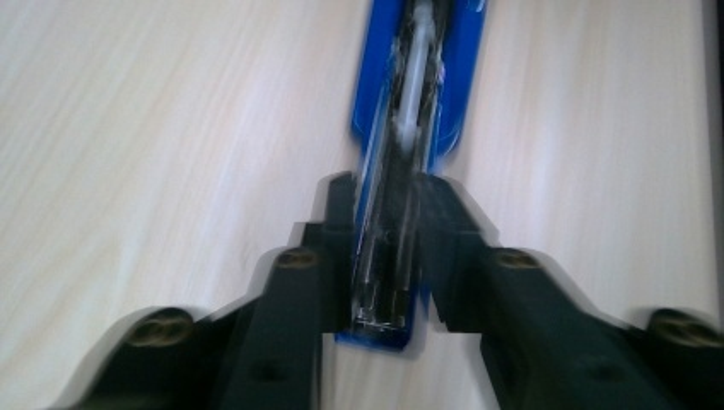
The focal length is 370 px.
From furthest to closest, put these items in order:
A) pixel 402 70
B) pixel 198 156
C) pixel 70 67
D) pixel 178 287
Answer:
pixel 70 67 > pixel 198 156 > pixel 178 287 > pixel 402 70

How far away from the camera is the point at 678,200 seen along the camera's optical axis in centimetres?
15.5

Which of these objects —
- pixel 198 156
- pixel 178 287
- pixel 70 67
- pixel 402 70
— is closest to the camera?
pixel 402 70

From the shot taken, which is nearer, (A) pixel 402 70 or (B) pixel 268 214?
(A) pixel 402 70

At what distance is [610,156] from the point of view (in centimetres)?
16.3

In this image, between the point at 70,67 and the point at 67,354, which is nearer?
the point at 67,354

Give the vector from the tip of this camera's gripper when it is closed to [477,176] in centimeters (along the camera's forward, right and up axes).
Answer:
(5.0, 4.0, 1.4)

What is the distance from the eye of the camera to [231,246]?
156mm

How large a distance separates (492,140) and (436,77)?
4.1 cm

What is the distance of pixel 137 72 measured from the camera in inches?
7.54

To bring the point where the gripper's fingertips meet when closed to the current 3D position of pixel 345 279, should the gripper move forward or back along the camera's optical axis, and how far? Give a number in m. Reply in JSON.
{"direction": "back", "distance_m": 0.031}

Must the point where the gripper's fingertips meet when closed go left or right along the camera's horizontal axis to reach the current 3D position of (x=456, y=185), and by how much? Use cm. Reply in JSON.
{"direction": "right", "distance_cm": 3.1}

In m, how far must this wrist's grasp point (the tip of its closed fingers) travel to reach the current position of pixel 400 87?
0.04

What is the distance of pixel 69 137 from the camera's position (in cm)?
18.0

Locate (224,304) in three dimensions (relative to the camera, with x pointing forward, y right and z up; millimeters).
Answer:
(146, -54, -39)

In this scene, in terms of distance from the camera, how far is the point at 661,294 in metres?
0.14

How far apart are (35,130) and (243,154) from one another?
108mm

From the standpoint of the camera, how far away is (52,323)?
0.15 m

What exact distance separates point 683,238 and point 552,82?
8.7cm

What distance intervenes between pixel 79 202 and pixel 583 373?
19.9 centimetres

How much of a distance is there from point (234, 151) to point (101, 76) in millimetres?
90

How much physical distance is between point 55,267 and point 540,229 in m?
0.20

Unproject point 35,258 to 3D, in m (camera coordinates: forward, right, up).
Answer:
(0.158, -0.141, -0.023)

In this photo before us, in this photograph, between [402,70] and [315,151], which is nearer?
[402,70]

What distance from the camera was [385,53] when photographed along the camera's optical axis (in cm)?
17.2

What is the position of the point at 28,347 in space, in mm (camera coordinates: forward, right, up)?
(145, -132, -56)

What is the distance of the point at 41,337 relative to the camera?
0.481 ft
